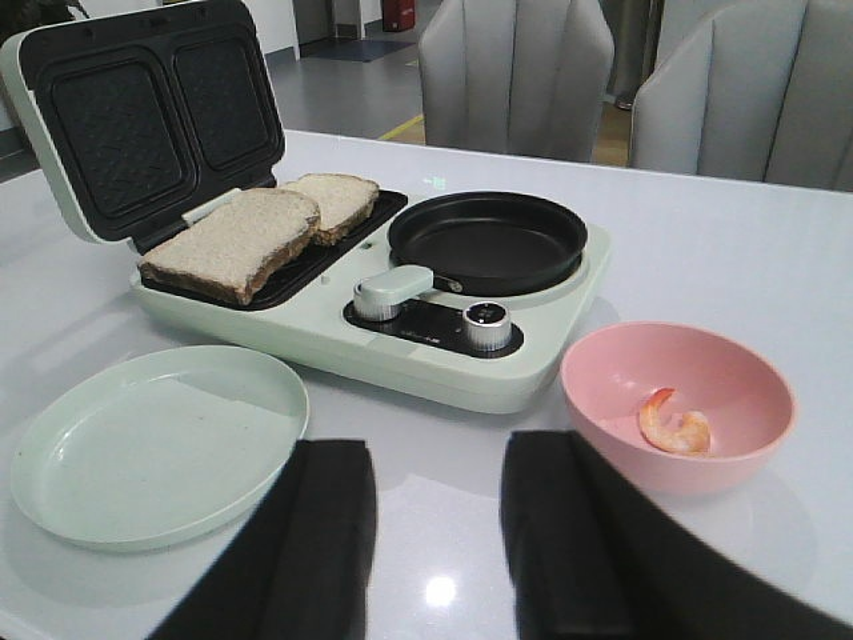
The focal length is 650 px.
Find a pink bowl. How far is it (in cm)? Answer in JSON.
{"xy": [611, 370], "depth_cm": 45.2}
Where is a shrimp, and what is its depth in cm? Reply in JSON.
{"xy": [691, 439], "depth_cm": 41.9}
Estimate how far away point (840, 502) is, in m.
0.392
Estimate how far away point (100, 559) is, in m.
0.374
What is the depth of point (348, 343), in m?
0.446
